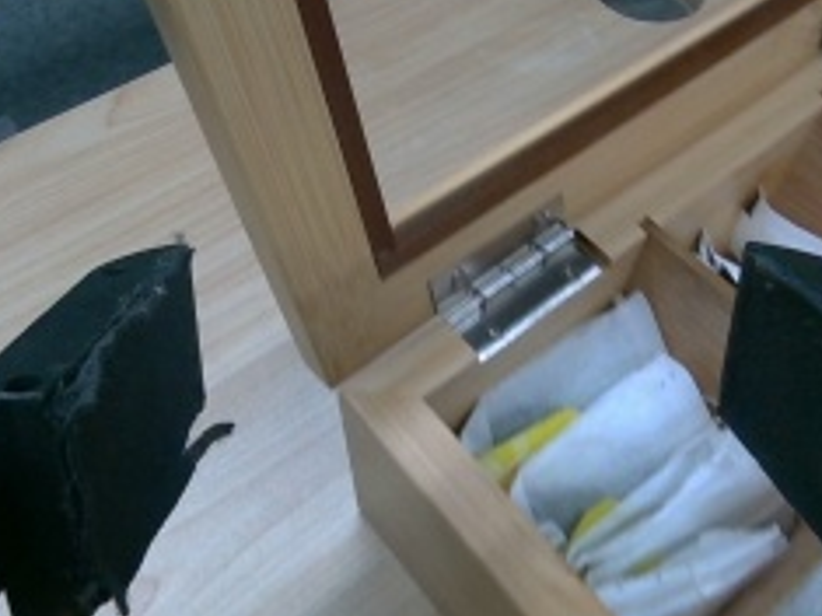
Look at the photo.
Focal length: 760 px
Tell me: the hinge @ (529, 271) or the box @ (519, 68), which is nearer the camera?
hinge

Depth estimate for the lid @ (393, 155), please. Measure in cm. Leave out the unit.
28.5

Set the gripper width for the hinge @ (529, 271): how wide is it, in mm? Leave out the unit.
19

